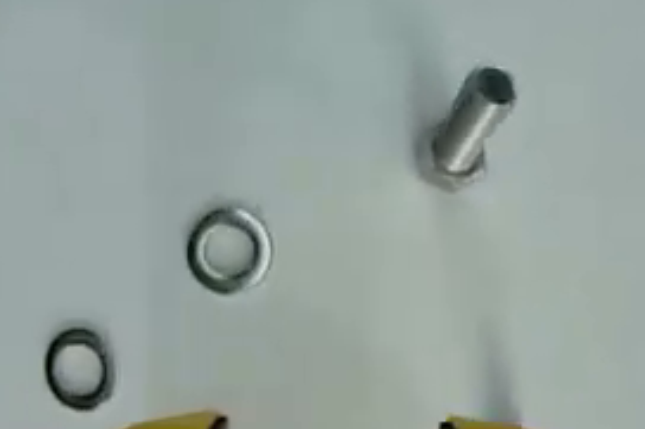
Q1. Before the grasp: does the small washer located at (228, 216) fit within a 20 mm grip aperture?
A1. nope

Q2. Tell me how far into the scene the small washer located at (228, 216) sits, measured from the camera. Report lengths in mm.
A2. 208 mm

